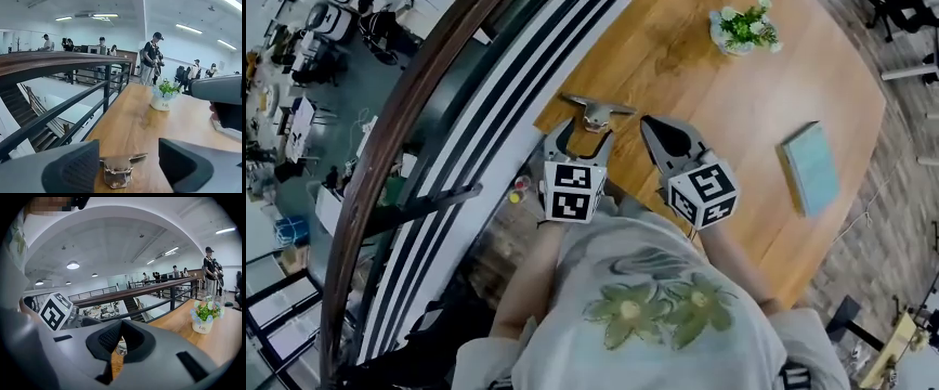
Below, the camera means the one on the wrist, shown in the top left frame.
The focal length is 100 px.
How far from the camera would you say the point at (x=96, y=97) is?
Roughly 2757 mm.
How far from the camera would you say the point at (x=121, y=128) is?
Roughly 333 mm.
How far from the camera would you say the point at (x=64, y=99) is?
Roughly 2956 mm.
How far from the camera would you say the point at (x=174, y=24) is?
Roughly 3473 mm.
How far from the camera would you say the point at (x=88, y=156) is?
Roughly 69 mm.
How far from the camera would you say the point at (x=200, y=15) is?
Roughly 2265 mm.
